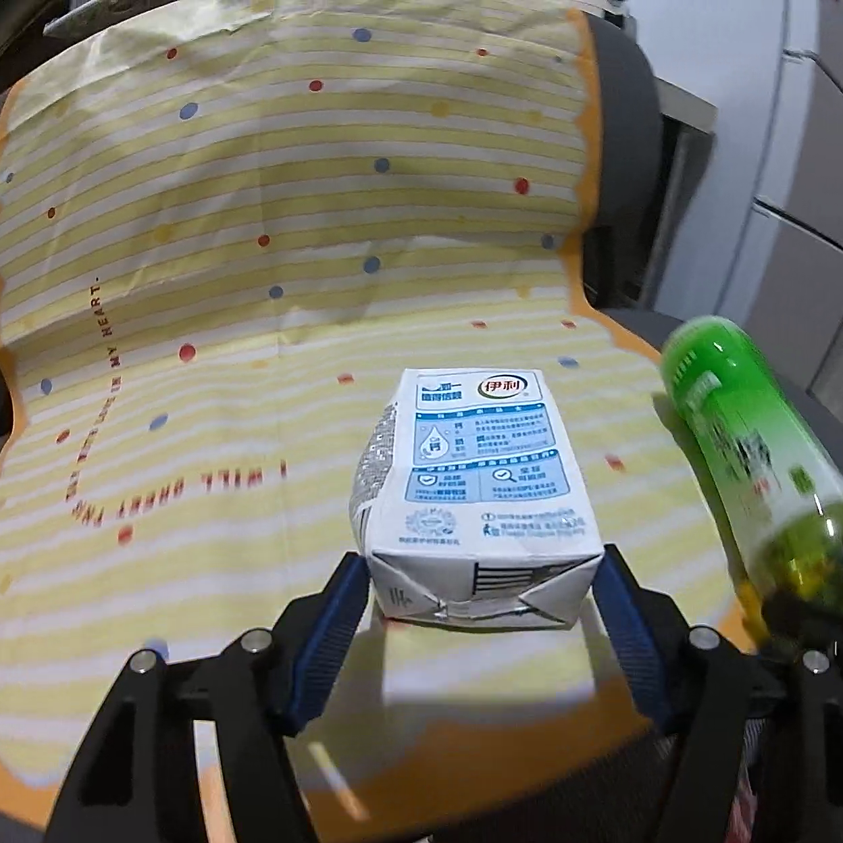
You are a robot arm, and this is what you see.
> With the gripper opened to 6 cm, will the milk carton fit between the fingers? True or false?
False.
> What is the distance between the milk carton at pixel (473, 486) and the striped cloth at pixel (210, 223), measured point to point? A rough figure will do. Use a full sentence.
The Euclidean distance from the milk carton to the striped cloth measures 28 cm.
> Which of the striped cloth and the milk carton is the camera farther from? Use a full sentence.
Of the striped cloth and the milk carton, the camera is farther from the striped cloth.
